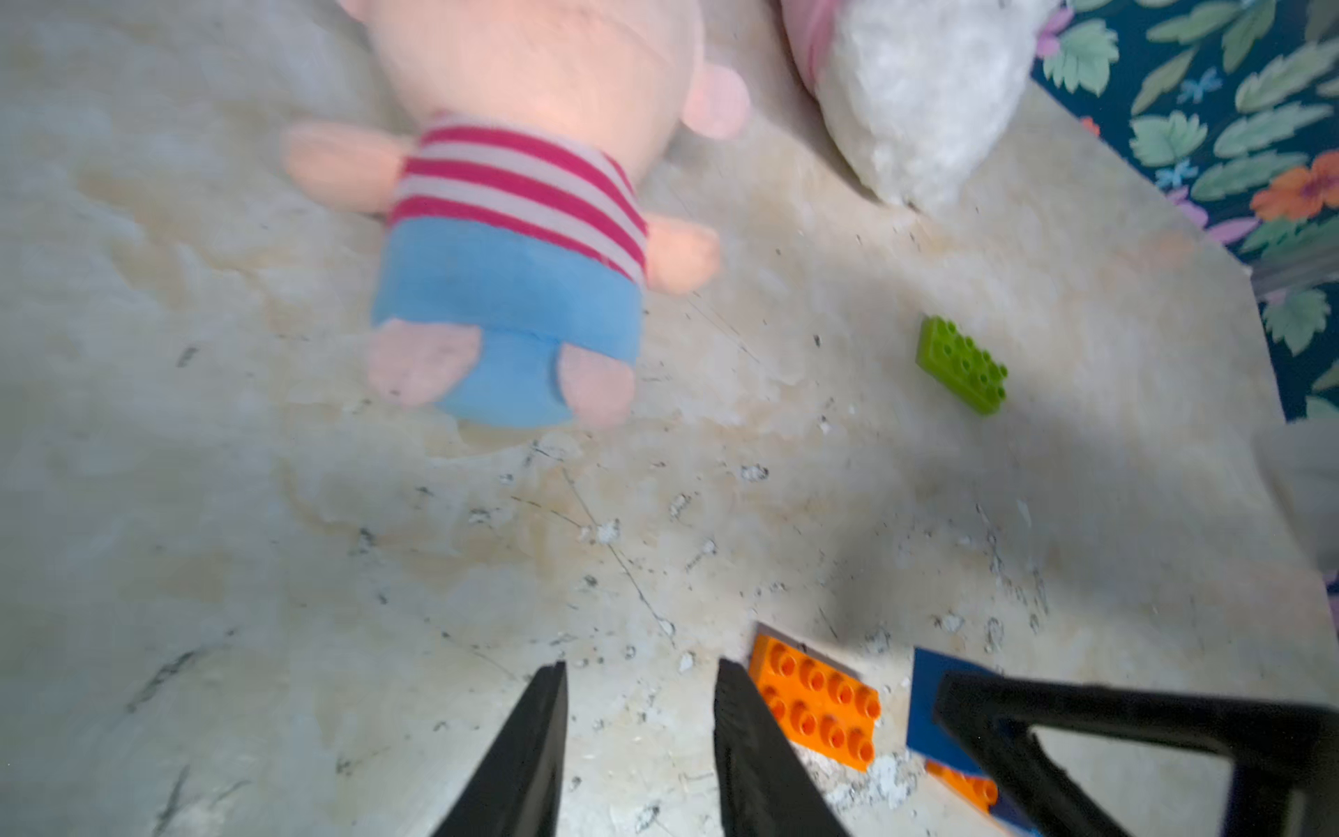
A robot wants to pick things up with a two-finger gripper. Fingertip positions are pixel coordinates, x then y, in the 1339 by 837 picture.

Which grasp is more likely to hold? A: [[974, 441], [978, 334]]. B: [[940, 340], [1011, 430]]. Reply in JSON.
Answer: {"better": "A", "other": "finger_hits_object"}

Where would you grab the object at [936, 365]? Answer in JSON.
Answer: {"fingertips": [[916, 315], [996, 418]]}

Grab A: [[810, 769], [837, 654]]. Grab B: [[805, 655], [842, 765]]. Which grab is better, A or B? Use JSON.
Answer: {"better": "A", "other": "too_narrow"}

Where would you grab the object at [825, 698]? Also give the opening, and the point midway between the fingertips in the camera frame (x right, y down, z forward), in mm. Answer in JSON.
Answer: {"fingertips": [[791, 774], [821, 635]], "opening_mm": 54, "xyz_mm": [70, 114, 203]}

